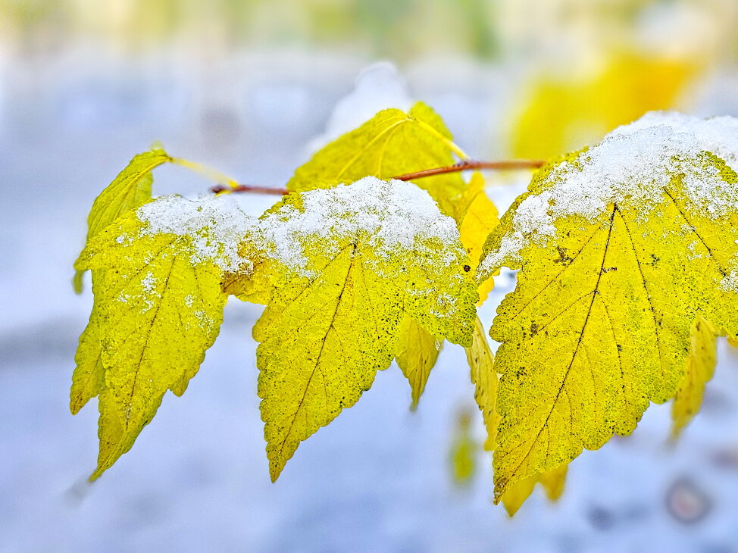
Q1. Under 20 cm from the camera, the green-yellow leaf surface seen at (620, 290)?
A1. Yes

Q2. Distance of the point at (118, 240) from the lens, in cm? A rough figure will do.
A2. The camera is separated from the point at (118, 240) by 10 cm.

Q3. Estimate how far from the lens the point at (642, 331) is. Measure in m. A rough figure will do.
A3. Along the camera's viewing axis, the point at (642, 331) is 0.09 m out.

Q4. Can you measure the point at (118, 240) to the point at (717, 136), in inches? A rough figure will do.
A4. Measured in 3D, the distance from the point at (118, 240) to the point at (717, 136) is 3 in.

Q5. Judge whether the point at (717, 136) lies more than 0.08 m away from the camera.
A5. Yes

